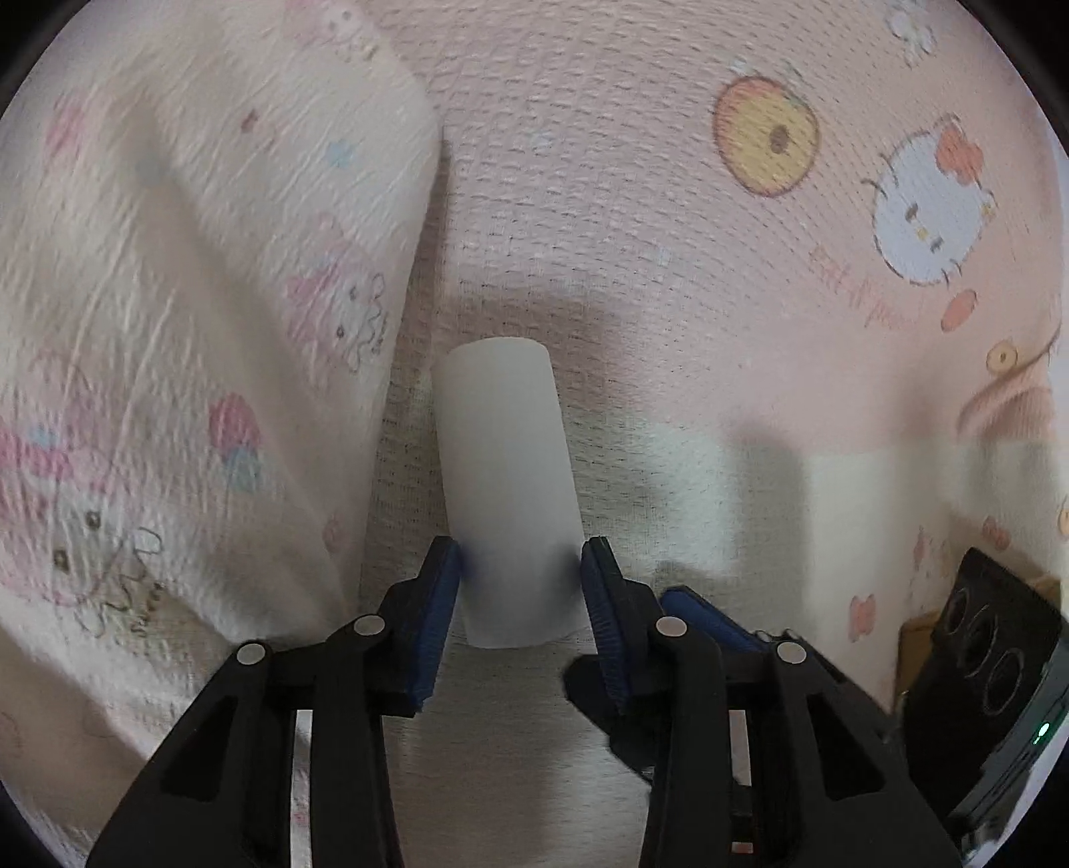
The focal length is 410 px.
The white paper roll seen at (502, 447) has a depth from the camera of 12.5 centimeters.
From the image, the width of the white paper roll seen at (502, 447) is estimated at 4.2 centimeters.
